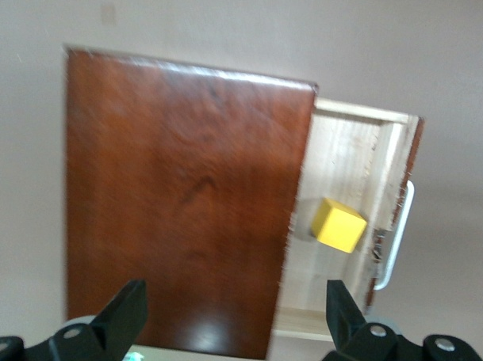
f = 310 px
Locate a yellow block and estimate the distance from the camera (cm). (x=339, y=224), 39 centimeters
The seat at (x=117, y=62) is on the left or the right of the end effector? not visible
